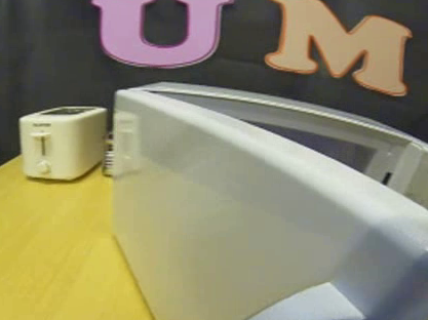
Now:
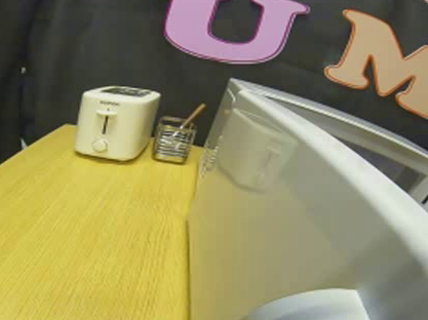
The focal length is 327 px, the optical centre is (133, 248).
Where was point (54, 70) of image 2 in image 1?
[9, 97]
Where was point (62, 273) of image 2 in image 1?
out of view
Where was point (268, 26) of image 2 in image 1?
[197, 22]
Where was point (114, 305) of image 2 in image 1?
[9, 318]
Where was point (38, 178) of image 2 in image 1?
out of view
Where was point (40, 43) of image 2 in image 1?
out of view
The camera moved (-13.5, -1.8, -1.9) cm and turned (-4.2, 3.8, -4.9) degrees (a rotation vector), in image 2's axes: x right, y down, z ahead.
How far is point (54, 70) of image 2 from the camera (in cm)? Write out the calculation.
In image 1: (9, 97)
Lens distortion: too large to triangulate
Estimated depth ≈ 69.4 cm
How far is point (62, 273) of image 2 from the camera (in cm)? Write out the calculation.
In image 1: out of view, so can't triangulate
Estimated depth ≈ 35.0 cm
